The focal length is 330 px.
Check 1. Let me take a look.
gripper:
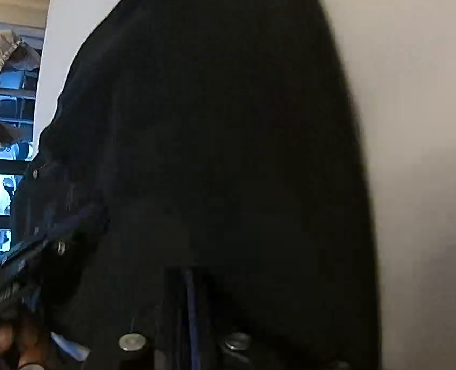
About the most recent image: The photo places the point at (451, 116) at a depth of 81 millimeters.
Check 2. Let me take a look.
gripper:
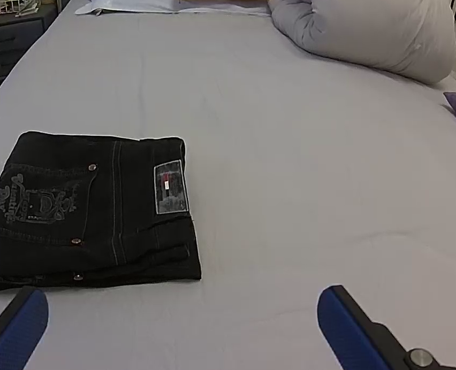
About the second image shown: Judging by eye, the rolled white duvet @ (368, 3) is 767 millimeters from the camera.
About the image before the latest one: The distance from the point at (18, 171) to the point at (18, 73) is 444 millimeters.
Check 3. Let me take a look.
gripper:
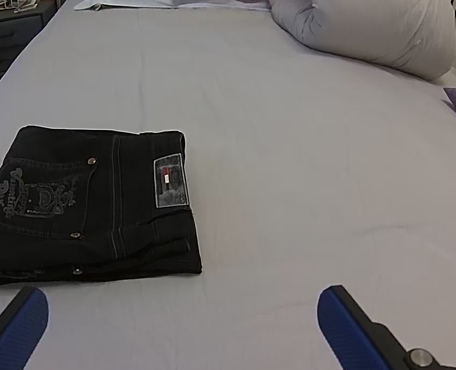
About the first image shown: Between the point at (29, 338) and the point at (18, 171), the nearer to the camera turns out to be the point at (29, 338).
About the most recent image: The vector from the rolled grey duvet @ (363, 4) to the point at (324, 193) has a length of 673 millimeters.
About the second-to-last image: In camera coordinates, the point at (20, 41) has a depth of 1275 millimeters.
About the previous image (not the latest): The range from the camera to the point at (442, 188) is 489 millimeters.
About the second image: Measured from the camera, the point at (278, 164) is 472 millimeters away.
